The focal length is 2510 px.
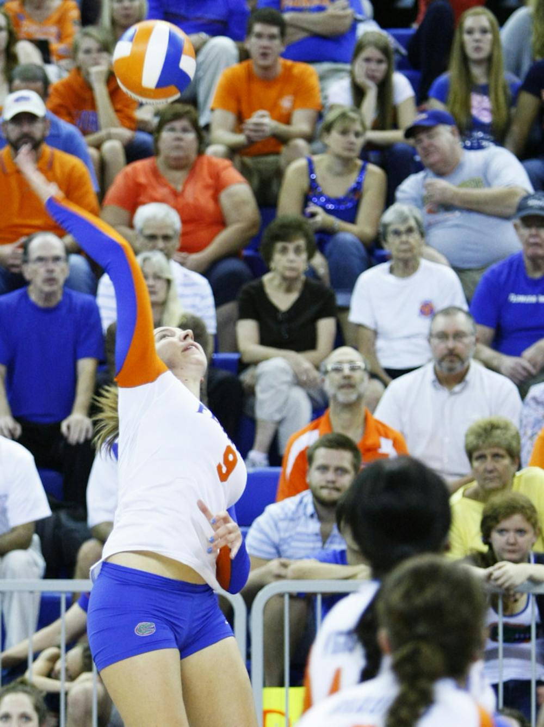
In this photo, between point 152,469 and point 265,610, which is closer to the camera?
point 152,469

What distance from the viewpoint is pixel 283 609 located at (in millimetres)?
10555

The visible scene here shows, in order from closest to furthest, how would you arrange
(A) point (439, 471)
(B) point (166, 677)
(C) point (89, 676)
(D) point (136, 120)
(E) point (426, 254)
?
(B) point (166, 677), (C) point (89, 676), (A) point (439, 471), (E) point (426, 254), (D) point (136, 120)

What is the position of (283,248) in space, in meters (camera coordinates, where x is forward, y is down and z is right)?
(15.35, -0.70, 0.07)

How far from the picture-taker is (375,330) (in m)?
15.4

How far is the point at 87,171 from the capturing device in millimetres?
16734

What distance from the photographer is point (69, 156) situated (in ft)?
55.4

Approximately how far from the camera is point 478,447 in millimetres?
11906

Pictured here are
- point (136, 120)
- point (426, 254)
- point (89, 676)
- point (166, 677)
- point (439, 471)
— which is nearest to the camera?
point (166, 677)

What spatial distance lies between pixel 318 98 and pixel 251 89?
0.51m

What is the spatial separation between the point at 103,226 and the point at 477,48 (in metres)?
11.1

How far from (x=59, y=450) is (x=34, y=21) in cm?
837

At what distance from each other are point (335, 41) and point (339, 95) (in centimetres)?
201

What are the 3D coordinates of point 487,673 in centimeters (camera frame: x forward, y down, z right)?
(1026, 126, 88)

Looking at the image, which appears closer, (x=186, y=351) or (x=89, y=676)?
(x=186, y=351)

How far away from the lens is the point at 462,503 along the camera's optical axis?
38.8 ft

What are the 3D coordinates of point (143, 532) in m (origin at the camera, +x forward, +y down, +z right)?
(7.41, 0.50, -0.38)

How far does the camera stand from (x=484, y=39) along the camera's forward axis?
61.0 feet

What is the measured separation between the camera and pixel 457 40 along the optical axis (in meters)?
18.8

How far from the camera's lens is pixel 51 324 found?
14672 millimetres

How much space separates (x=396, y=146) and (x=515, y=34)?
308 centimetres

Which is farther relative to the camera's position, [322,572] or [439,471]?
[439,471]

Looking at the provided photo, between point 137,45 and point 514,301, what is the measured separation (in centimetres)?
401
